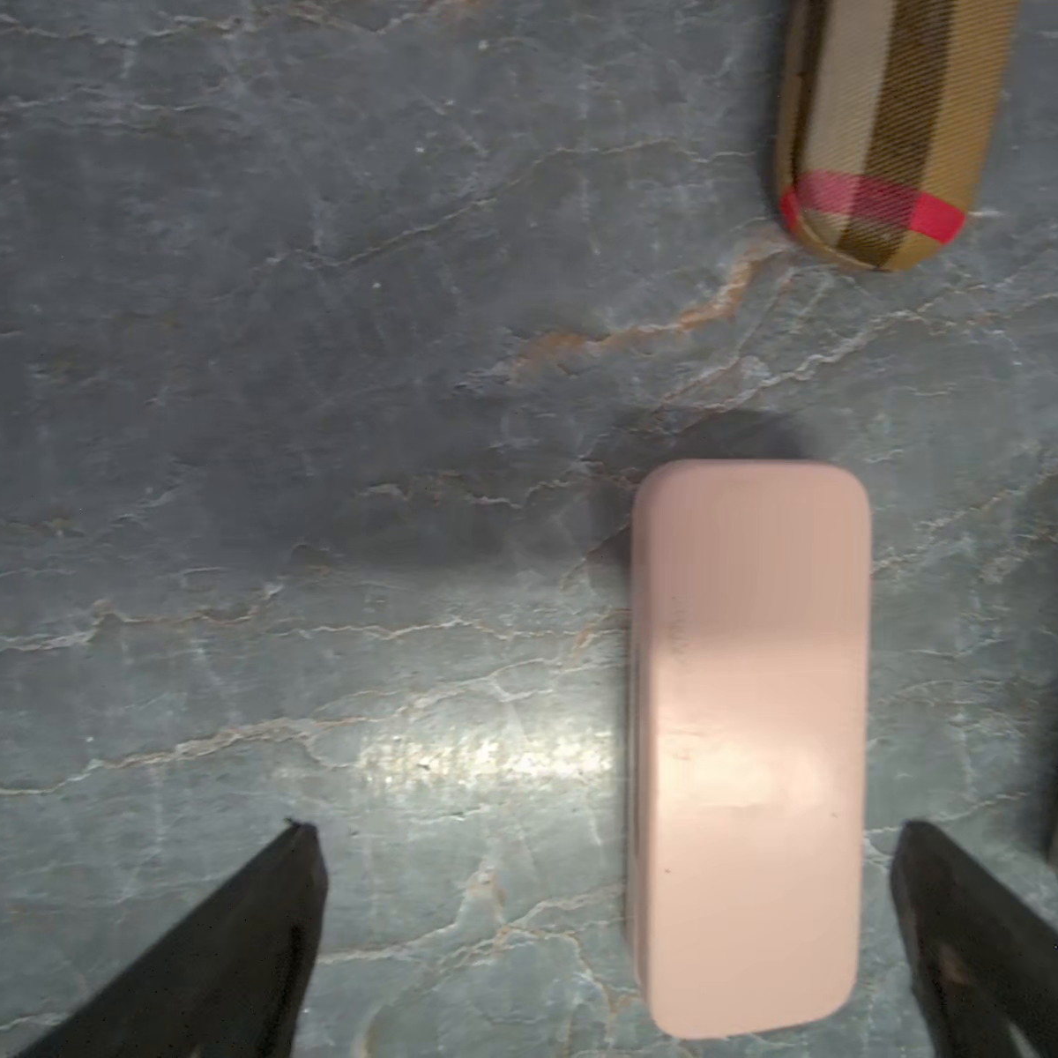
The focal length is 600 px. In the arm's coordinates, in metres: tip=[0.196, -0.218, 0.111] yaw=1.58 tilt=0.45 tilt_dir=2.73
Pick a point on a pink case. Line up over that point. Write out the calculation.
Pink case: at (748, 666)
Spot straight below the gripper: (534, 670)
Error right in the image: about 0.058 m
Error up in the image: about 0.007 m
Image right, in the arm's axes = (cos(yaw), sin(yaw)) = (cos(1.58), sin(1.58)) = (-0.009, 1.000)
Image up, in the arm's axes = (-sin(yaw), cos(yaw)) = (-1.000, -0.009)
Move = error right * image right + error up * image up = 0.058 * (-0.009, 1.000) + 0.007 * (-1.000, -0.009) = (-0.008, 0.058) m
Goal = tip + move = (0.196, -0.218) + (-0.008, 0.058) = (0.188, -0.160) m
Distance to move = sqrt((-0.008)^2 + 0.058^2) = 0.059 m
Lined up to begin with (within 0.02 m)? 0.059 >= 0.02, so no
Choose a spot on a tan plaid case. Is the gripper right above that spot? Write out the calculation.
Tan plaid case: at (896, 68)
Spot straight below the gripper: (534, 670)
Error right in the image: about 0.093 m
Error up in the image: about 0.159 m
Image right, in the arm's axes = (cos(yaw), sin(yaw)) = (cos(1.58), sin(1.58)) = (-0.009, 1.000)
Image up, in the arm's axes = (-sin(yaw), cos(yaw)) = (-1.000, -0.009)
Move = error right * image right + error up * image up = 0.093 * (-0.009, 1.000) + 0.159 * (-1.000, -0.009) = (-0.160, 0.092) m
Goal = tip + move = (0.196, -0.218) + (-0.160, 0.092) = (0.036, -0.126) m
Distance to move = sqrt((-0.160)^2 + 0.092^2) = 0.185 m
Lined up (within 0.02 m)? 0.185 >= 0.02, so no
